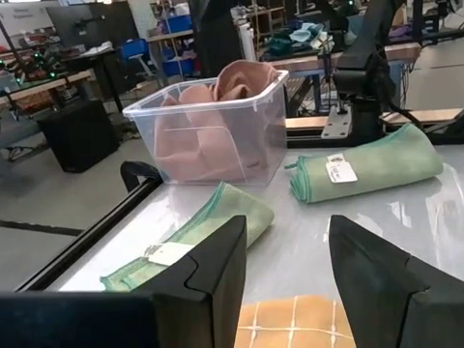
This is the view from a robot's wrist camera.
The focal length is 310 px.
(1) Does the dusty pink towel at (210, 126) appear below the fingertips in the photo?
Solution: No
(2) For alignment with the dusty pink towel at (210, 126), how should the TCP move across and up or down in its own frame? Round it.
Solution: Left: 9 centimeters, down: 4 centimeters
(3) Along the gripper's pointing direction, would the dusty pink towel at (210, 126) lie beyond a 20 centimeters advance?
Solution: Yes
